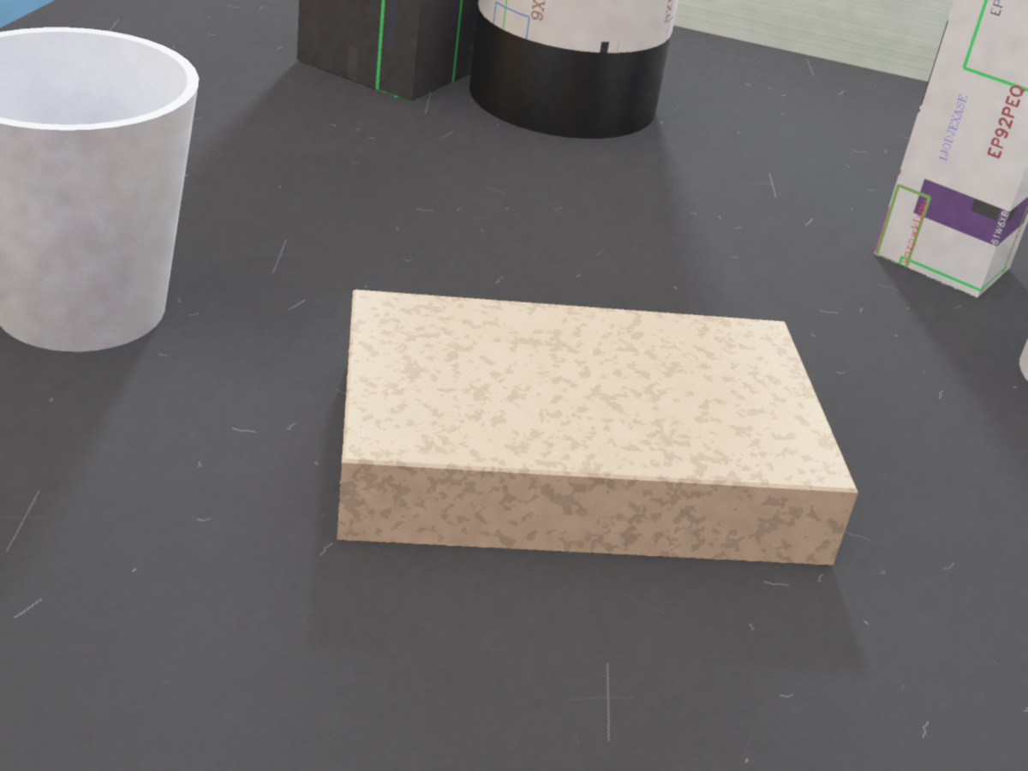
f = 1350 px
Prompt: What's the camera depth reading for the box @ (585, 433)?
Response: 366mm.

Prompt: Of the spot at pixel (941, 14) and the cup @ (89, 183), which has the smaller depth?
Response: The cup @ (89, 183).

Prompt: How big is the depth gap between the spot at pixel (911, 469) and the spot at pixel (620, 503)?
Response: 62mm.

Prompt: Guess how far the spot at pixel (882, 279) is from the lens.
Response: 521mm.

